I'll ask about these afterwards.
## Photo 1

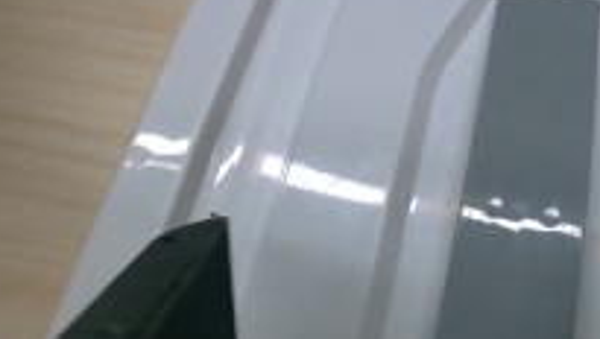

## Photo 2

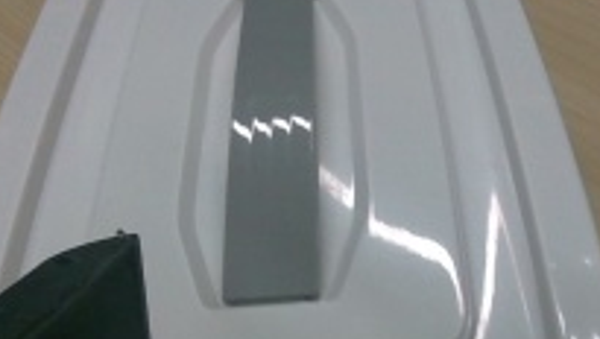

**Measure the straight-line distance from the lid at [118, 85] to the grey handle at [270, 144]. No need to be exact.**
It comes to 62 mm.

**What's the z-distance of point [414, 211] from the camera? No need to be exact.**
Looks like 180 mm.

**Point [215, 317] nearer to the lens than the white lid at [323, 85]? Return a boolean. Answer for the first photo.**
True

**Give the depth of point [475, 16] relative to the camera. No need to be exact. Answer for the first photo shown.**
Roughly 165 mm from the viewpoint.

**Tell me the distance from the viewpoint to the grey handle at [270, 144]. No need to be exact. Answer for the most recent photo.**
The grey handle at [270, 144] sits about 199 mm away.

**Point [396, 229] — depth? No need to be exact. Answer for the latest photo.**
It's 178 mm away.

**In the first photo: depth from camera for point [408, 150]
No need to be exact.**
Estimated at 149 mm.

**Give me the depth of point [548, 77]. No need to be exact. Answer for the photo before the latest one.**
152 mm from the camera.

